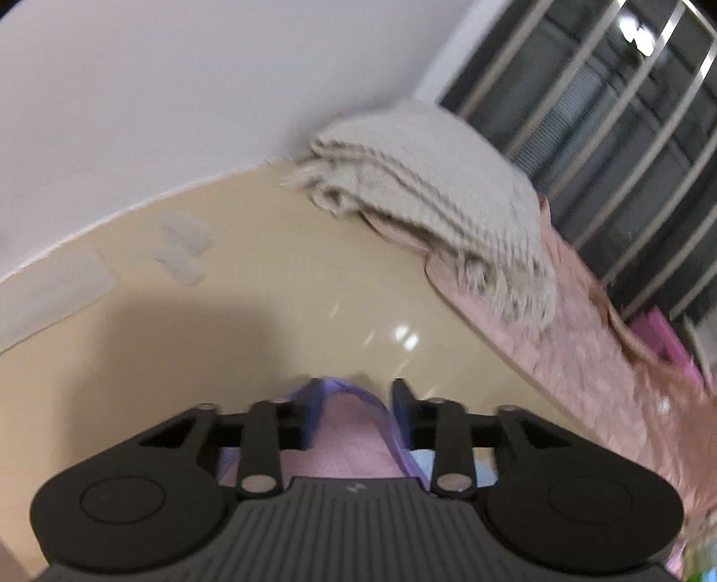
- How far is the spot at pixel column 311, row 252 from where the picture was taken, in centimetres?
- about 26.4 centimetres
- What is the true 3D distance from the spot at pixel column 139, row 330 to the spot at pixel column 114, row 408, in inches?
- about 1.8 inches
